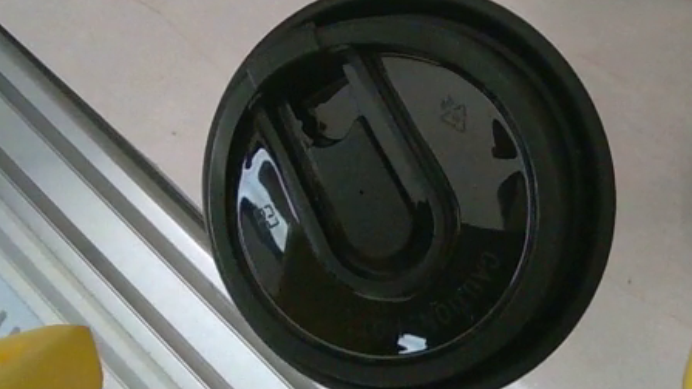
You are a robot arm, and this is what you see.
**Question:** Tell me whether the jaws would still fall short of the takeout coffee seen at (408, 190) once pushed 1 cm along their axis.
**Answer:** Yes.

